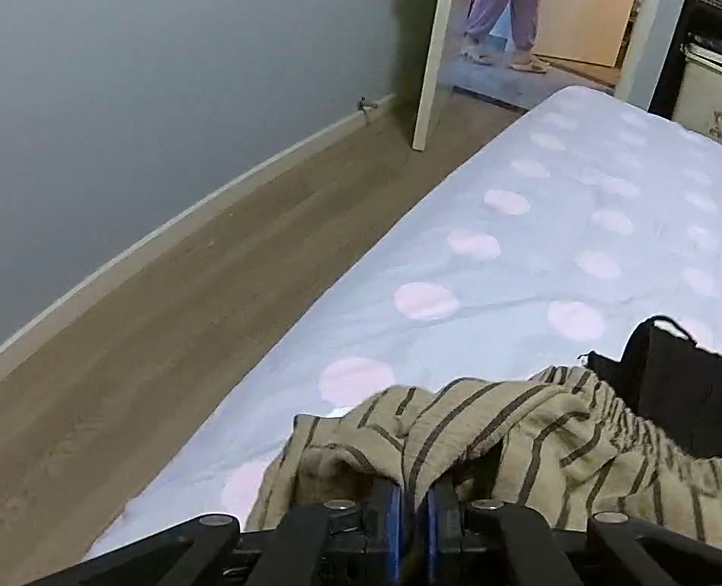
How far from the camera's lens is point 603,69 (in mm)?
3029

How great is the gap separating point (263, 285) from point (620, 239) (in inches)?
33.10

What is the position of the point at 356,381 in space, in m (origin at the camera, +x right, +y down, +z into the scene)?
(-0.004, 0.081, 0.517)

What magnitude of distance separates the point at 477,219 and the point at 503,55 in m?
2.70

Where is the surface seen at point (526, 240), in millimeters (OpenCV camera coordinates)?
(221, -72, 744)

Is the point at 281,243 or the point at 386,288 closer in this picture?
the point at 386,288

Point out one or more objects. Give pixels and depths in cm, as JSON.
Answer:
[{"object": "bed", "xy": [643, 233], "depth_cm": 82.2}]

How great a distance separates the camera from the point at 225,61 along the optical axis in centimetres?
130.8

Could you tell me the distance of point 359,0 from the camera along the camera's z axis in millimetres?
1645

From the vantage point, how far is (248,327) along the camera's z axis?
1249 mm

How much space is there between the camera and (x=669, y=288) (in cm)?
71.8

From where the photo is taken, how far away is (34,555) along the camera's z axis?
31.15 inches

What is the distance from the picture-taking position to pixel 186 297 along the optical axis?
51.15 inches

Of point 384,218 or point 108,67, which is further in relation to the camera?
point 384,218

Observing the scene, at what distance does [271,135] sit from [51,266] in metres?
0.76

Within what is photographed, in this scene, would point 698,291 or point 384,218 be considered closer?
point 698,291

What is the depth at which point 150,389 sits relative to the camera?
1091 mm

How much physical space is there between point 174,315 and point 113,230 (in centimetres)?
24.8
